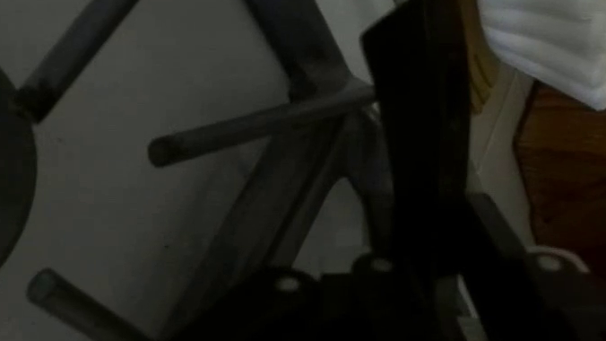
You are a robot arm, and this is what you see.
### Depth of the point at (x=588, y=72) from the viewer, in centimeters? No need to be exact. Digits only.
27

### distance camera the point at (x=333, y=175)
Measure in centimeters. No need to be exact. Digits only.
26

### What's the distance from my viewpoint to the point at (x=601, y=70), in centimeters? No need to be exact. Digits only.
27

